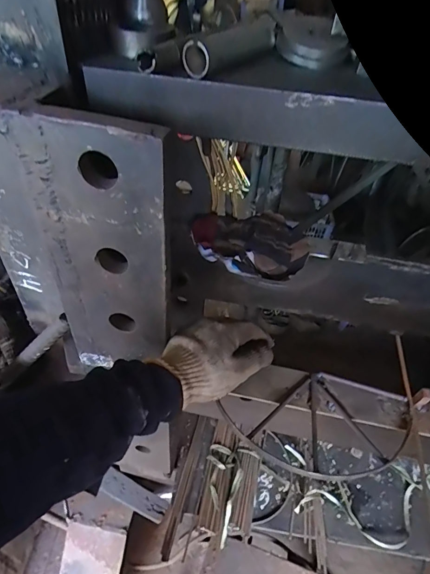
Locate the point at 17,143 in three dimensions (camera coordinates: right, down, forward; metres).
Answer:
(-0.155, -0.112, 0.289)

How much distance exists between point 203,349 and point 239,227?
289 millimetres

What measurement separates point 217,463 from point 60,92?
2.704 feet

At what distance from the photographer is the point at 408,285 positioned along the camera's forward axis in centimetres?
66.7

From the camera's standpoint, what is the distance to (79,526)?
3.003 ft

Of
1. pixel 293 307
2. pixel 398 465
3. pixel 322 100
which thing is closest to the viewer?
pixel 322 100

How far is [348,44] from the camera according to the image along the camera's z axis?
0.36 m

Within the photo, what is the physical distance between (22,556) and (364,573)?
3.177ft

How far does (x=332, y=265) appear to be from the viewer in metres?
0.62

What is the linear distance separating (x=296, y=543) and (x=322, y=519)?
0.31 meters

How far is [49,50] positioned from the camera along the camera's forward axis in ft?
1.04

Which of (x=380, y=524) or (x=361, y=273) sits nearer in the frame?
(x=361, y=273)

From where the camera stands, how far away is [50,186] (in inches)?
12.22

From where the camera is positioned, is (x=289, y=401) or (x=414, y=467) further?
(x=414, y=467)

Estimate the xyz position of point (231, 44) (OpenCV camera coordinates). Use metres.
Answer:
(0.013, -0.201, 0.311)

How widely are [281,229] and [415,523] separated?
2.436 ft

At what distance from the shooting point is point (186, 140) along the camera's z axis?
57.2 cm

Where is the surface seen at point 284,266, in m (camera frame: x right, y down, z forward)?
(0.112, -0.032, 0.597)

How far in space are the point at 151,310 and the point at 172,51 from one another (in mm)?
241

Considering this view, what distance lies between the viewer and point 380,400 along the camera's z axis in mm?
429

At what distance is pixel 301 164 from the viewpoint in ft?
8.70

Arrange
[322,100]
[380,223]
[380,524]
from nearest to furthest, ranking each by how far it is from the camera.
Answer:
[322,100] < [380,524] < [380,223]

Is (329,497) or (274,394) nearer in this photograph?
(274,394)
